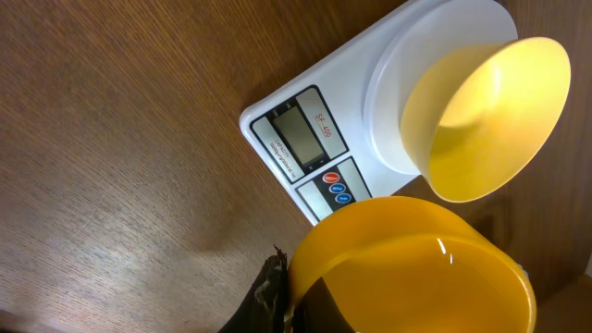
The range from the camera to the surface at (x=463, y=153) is 26.0 centimetres.
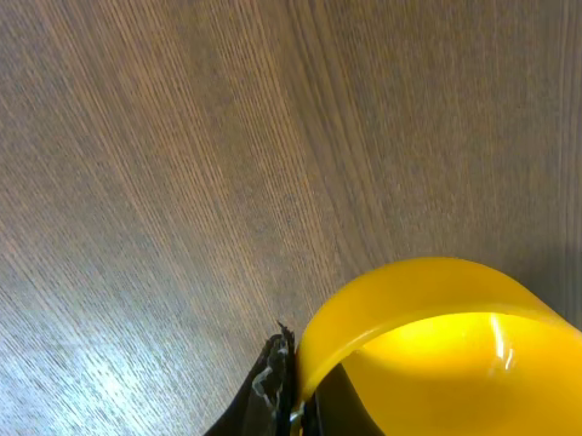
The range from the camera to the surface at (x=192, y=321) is 24.8 centimetres.
